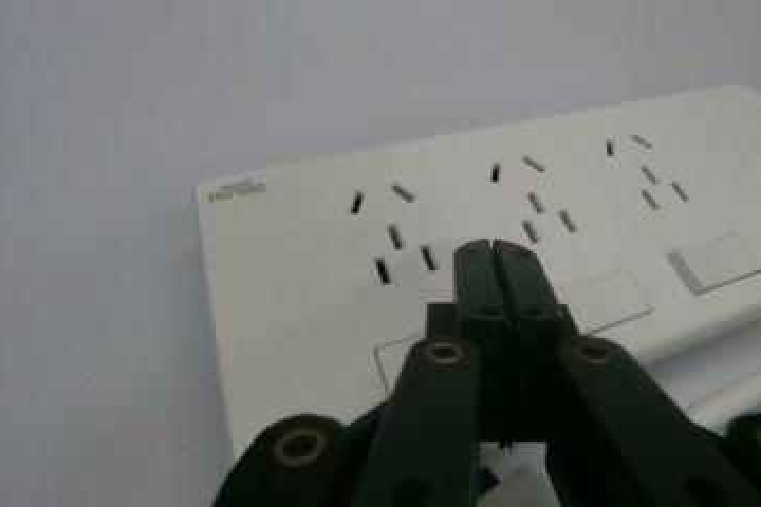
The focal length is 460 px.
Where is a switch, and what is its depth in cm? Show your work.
Location: (715, 260)
Opposite edges: (709, 242), (724, 284)
Apparent span = sqrt((724 - 709)^2 + (284 - 242)^2) = 45 px
Real span: about 1.3 cm
Distance = focal length * real span / apparent span = 460 * 1.3 / 45 = 13.3 cm
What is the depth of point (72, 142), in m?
0.160
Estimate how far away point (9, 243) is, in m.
0.137
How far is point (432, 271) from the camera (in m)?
0.124
